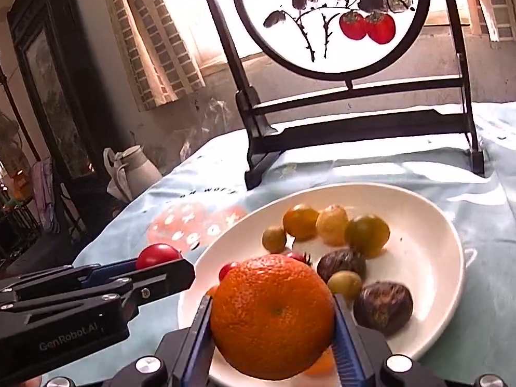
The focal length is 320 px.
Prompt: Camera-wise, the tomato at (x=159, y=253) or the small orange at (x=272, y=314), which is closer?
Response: The small orange.

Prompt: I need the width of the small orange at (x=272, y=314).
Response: Around 1.6 in.

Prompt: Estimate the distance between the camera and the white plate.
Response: Around 10.3 in.

